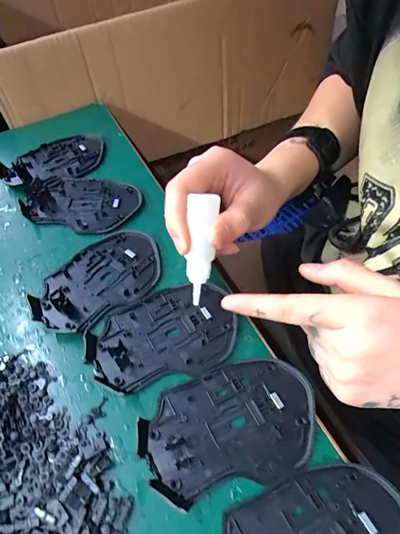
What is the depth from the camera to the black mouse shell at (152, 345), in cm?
23.8
